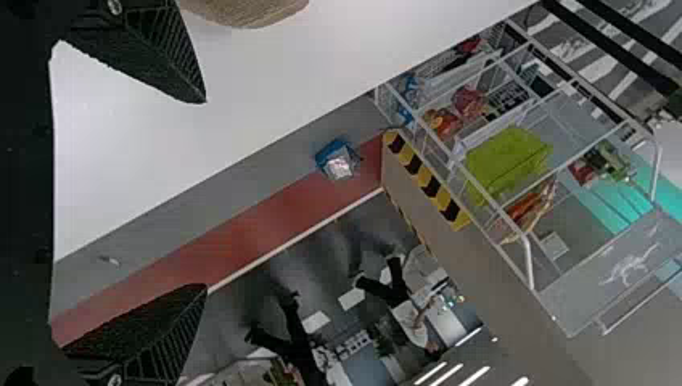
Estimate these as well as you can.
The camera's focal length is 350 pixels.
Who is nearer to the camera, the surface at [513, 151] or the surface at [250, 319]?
It looks like the surface at [513, 151] is nearer.
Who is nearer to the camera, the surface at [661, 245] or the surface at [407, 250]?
It looks like the surface at [661, 245] is nearer.
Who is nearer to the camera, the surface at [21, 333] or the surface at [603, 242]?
It looks like the surface at [21, 333] is nearer.
